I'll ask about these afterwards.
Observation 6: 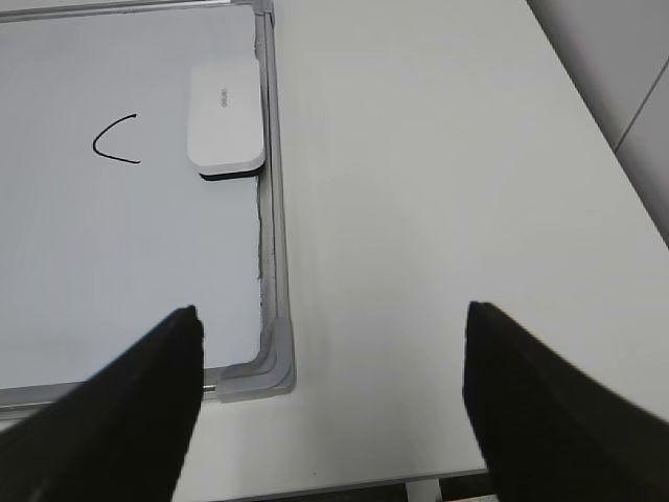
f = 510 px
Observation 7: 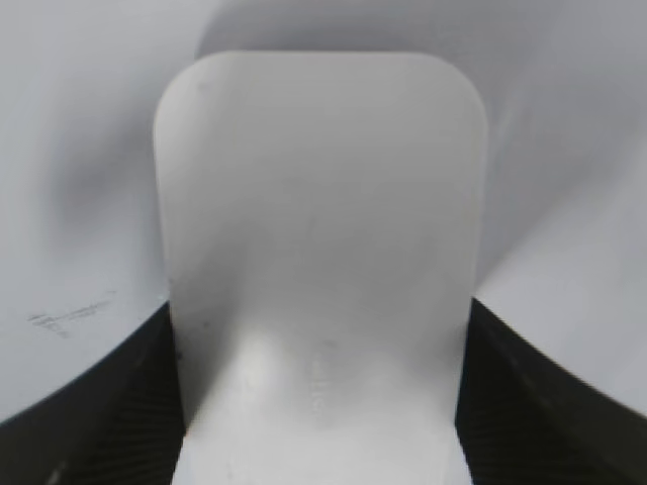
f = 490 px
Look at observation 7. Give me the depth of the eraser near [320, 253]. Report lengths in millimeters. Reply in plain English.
Its depth is about 102 millimetres.

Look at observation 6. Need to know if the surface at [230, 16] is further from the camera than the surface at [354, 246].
yes

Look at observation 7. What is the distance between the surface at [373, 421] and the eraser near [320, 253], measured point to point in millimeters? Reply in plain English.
Close to 44 millimetres.

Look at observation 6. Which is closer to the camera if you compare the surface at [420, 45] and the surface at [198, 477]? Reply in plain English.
the surface at [198, 477]

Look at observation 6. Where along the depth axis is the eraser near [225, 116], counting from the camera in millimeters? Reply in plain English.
Roughly 434 millimetres.

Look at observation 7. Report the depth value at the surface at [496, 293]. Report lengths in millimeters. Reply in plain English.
It's 155 millimetres away.

